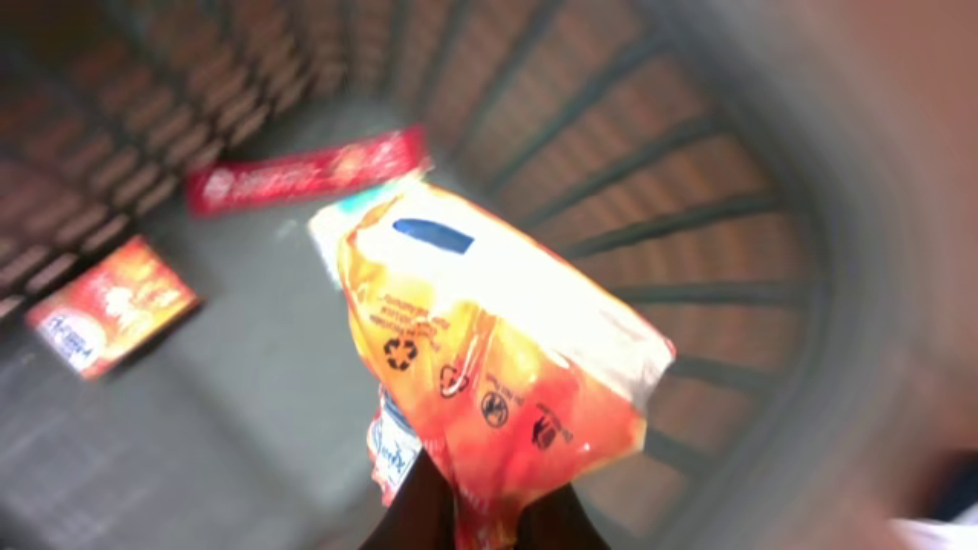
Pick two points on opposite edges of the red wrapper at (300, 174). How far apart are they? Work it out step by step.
Physical span ≈ 16.0 cm
Endpoints: (189, 196), (426, 150)
Span in the image = √((426 - 189)² + (196 - 150)²) = 241 px
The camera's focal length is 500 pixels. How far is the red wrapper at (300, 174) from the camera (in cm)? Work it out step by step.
Distance = focal length × physical span / span in the image = 500 × 16.0 / 241 = 33.2 cm
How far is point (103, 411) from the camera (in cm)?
31.6
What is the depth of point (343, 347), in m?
0.35
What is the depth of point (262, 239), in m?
0.34
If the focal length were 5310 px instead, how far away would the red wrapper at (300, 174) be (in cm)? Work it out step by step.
Distance = focal length × physical span / span in the image = 5310 × 16.0 / 241 = 352.5 cm
